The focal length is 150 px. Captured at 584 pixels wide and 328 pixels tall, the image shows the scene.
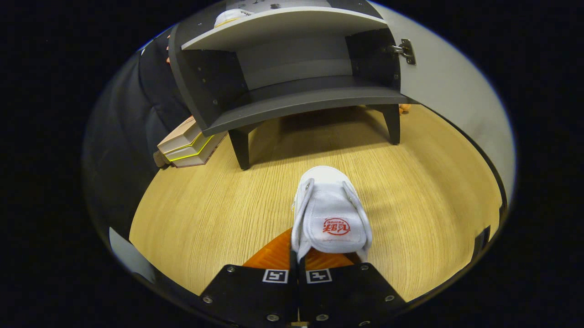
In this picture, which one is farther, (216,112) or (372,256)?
(216,112)

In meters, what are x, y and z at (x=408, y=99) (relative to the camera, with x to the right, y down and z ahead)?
(0.175, -0.125, 0.157)

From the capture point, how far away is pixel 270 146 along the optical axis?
1.089 ft

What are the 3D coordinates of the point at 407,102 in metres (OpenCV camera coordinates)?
(0.174, -0.121, 0.160)

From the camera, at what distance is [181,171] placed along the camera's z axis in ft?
1.139

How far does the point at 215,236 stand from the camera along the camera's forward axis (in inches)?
7.13

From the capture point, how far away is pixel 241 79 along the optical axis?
0.317m

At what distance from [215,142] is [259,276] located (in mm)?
405

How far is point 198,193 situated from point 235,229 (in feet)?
0.472

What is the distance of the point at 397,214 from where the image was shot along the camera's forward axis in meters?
0.152

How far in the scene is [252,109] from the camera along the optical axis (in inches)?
7.85

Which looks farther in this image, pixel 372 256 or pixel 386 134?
pixel 386 134

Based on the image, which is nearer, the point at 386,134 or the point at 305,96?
the point at 305,96

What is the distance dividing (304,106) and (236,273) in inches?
7.99

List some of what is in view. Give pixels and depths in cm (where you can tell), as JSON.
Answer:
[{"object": "metal hinge", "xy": [406, 50]}, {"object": "white canvas shoe", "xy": [331, 214], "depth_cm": 12.6}, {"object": "dark grey shoe cabinet", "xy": [292, 102], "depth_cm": 18.3}]

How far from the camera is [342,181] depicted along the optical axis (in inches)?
6.29

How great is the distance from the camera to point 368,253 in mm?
128

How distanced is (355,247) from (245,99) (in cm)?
32.8
